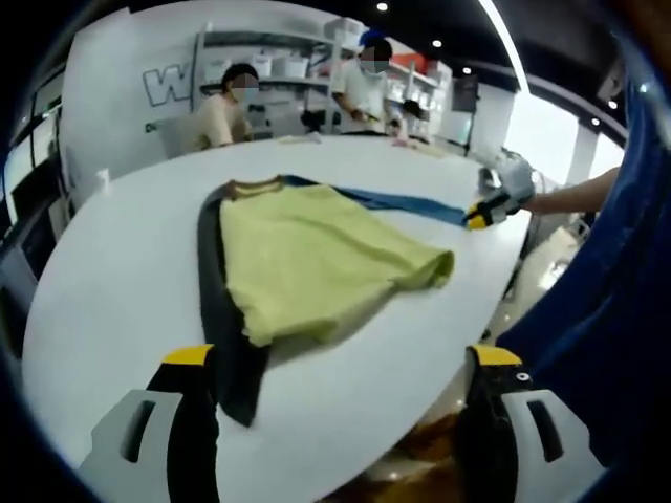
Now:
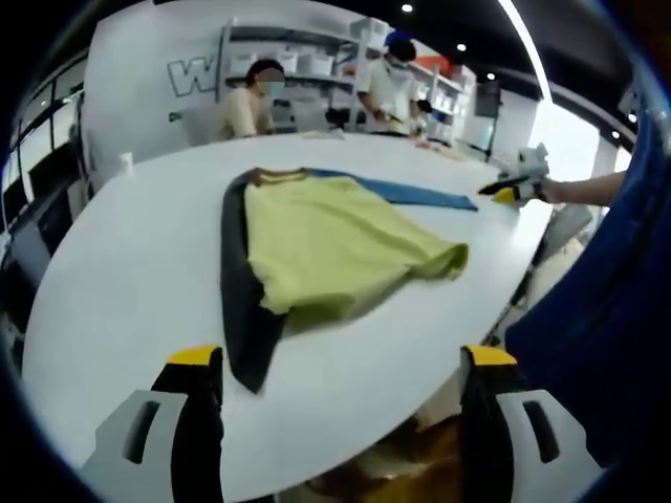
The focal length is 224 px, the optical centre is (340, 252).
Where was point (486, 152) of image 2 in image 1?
[465, 146]
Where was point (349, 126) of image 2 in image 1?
[325, 128]
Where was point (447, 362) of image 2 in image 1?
[439, 375]
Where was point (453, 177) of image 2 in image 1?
[433, 176]
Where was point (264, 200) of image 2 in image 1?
[241, 217]
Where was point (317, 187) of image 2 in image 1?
[294, 197]
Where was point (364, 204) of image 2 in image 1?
[343, 214]
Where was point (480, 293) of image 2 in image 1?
[468, 300]
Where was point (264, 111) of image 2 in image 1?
[240, 117]
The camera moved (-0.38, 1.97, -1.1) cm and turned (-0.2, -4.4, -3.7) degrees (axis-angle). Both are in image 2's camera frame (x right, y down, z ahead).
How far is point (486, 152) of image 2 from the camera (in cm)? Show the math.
In image 1: (465, 146)
Lens distortion: too large to triangulate
Depth ≈ 166.0 cm
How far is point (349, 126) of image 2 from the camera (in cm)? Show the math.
In image 1: (325, 128)
Lens distortion: too large to triangulate
Depth ≈ 235.5 cm
